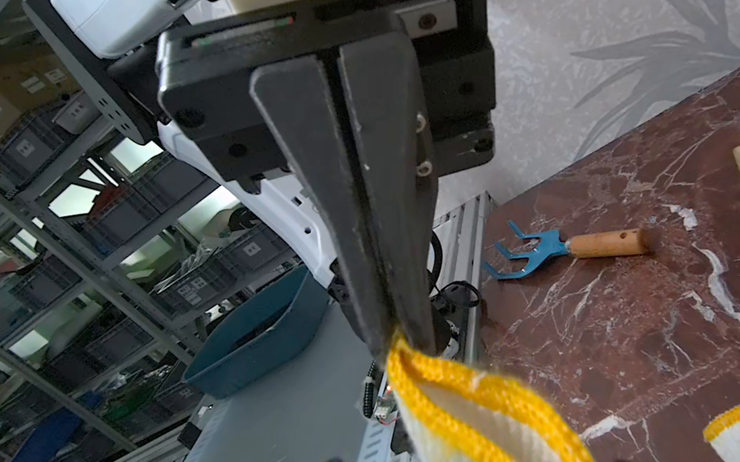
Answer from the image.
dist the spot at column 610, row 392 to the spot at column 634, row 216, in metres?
0.196 metres

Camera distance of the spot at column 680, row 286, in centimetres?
34.6 centimetres

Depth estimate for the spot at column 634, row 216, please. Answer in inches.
17.5 inches

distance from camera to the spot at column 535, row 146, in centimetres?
68.4 centimetres

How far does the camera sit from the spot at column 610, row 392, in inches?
12.9 inches

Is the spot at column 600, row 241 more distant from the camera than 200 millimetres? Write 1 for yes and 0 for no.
1

